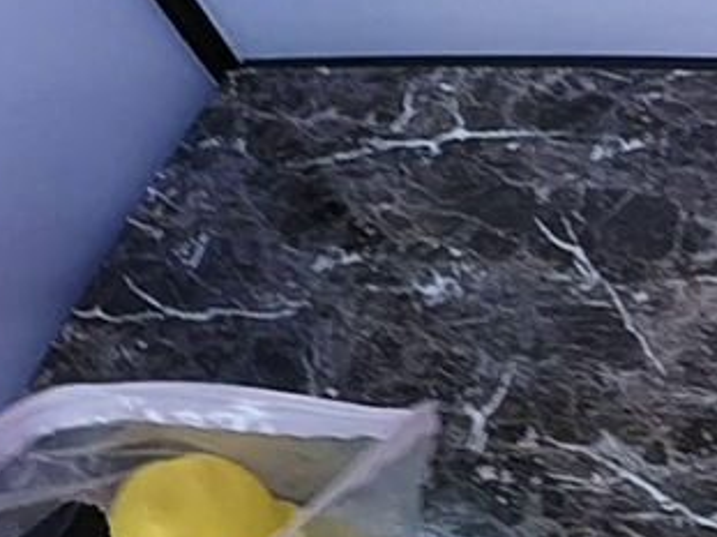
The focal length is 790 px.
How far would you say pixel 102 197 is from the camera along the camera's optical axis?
864 mm

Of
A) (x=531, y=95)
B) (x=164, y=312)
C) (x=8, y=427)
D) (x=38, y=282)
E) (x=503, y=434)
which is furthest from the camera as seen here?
(x=38, y=282)

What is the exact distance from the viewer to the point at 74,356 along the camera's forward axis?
756 mm

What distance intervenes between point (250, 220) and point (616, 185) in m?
0.347

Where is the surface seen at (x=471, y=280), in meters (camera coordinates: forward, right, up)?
(0.598, 0.086, -0.009)

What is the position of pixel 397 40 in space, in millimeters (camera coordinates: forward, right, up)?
(802, 40, 238)

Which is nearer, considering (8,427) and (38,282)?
(8,427)

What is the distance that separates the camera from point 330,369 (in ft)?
2.005

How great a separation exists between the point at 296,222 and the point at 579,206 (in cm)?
26.2

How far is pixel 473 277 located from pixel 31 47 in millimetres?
520

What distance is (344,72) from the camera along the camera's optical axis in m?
0.822

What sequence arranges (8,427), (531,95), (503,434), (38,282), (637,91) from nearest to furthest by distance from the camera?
(8,427)
(503,434)
(637,91)
(531,95)
(38,282)

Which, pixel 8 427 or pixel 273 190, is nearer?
pixel 8 427

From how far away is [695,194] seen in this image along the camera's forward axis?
547 millimetres

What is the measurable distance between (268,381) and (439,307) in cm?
15.2

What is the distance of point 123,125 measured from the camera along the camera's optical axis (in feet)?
2.877

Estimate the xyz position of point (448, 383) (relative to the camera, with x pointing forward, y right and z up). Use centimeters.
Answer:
(55.8, 6.3, -8.2)

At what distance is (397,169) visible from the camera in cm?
70.3

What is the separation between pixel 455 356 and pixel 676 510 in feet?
0.649

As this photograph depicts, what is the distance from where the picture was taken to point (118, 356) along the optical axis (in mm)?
727

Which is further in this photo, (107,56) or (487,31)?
(107,56)

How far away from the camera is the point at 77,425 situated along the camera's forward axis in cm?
29.2

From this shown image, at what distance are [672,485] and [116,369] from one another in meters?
0.498
